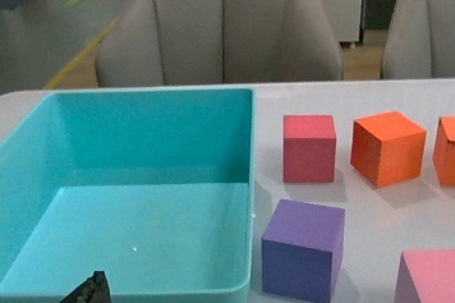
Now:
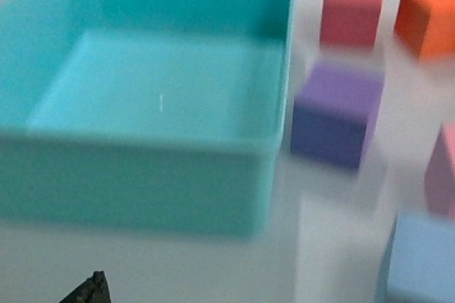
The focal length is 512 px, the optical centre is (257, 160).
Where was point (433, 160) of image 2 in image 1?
[399, 286]
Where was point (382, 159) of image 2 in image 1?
[352, 288]
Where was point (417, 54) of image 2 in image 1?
[374, 184]
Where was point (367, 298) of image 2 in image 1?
out of view
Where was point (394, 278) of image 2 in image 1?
out of view
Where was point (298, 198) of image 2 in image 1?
out of view
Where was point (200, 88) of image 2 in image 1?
[171, 233]
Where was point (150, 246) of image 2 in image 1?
out of view
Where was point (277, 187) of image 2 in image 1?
out of view
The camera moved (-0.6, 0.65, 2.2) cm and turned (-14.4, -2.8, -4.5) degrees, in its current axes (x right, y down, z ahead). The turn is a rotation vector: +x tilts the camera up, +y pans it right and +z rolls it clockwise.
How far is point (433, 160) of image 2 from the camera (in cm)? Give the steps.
In image 1: (399, 286)
Lens distortion: small
With the camera's turn undone = (399, 286) rotated by (14.4, 2.8, 4.5) degrees = (416, 167)
Disparity in x = 416 - 433 = -17 px
Pixels from centre = 416 - 257 = 159 px
Depth = (focal length * move right - pixels from centre * move ahead) / disparity = (512 * (-0.6) - 159 * 2.2) / (-17) = (-307.2 - 349.8) / (-17) = -657 / (-17) = 38.6 cm
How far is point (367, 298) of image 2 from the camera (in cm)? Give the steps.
In image 1: out of view, so can't triangulate
Depth by eye ~ 33.5 cm
